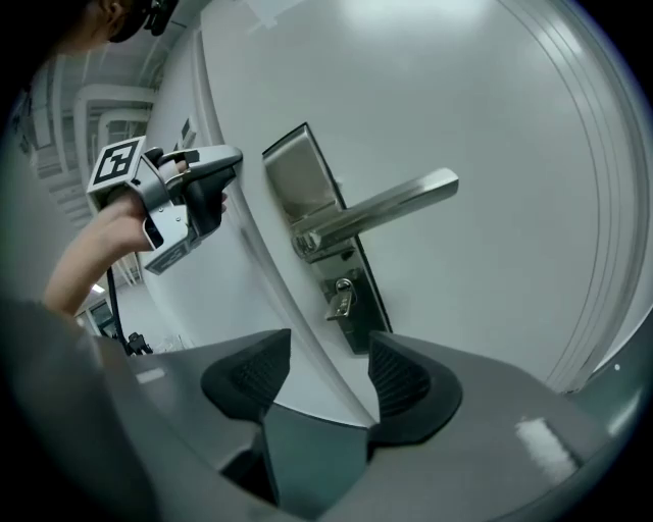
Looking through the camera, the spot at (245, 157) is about 19.1 cm away.
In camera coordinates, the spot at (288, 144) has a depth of 16.4 cm.
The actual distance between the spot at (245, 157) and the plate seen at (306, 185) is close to 11.6 cm.
